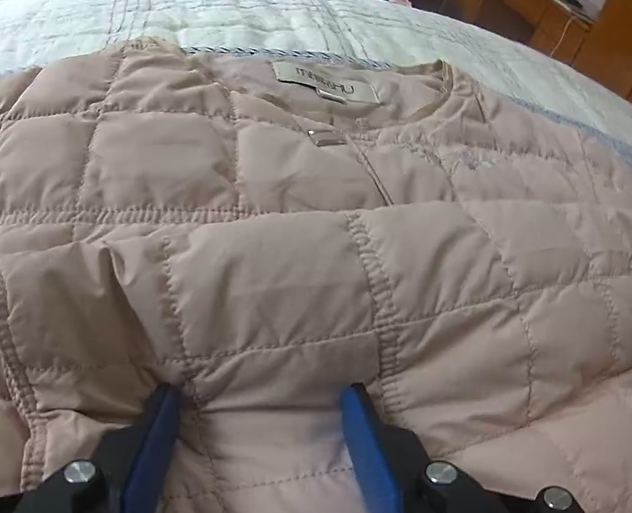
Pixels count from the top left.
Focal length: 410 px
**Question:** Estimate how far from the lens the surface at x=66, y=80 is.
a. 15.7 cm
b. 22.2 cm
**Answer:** a. 15.7 cm

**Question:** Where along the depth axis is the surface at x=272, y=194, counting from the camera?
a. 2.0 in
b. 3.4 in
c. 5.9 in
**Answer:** c. 5.9 in

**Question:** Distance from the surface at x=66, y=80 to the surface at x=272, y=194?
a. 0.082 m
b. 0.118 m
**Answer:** b. 0.118 m

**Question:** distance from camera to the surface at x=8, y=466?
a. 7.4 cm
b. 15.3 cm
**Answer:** a. 7.4 cm

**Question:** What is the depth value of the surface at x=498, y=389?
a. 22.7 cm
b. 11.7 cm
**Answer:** b. 11.7 cm

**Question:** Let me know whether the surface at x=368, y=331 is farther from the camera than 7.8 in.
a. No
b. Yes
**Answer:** a. No

